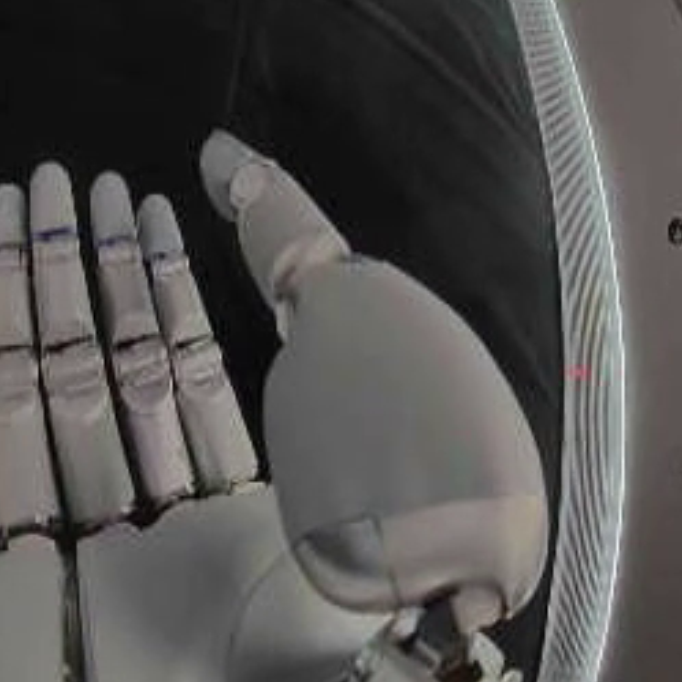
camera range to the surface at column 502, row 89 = 1.2 meters.
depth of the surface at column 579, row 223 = 1.2 meters.
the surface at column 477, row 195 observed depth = 1.0 meters.
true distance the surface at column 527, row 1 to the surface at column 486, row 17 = 0.3 meters.
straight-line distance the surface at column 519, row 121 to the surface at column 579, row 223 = 0.4 meters.
